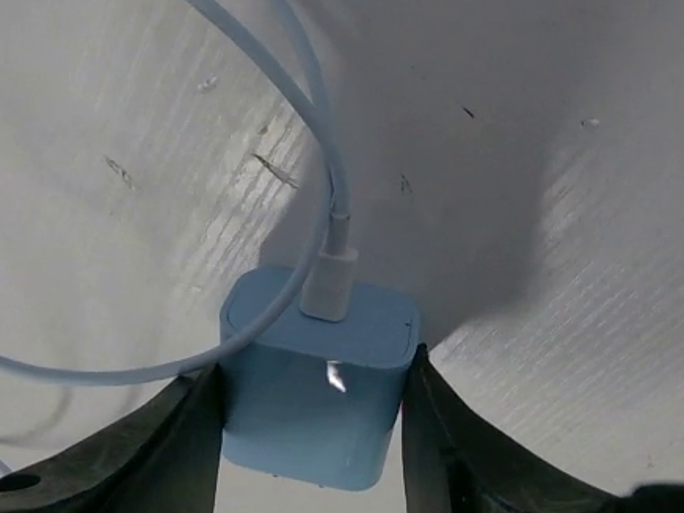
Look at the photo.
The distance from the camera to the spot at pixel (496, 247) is 0.134 m.
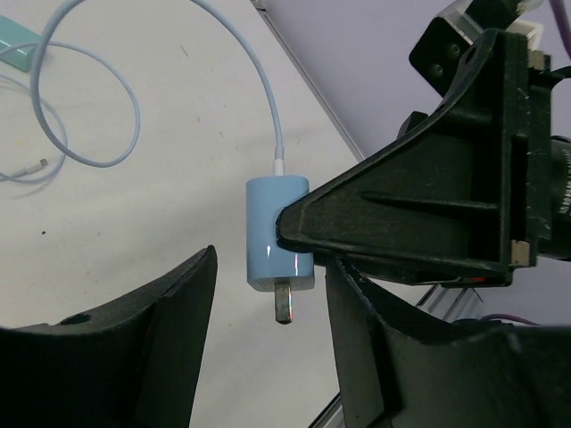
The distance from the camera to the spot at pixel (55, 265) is 0.313 m.
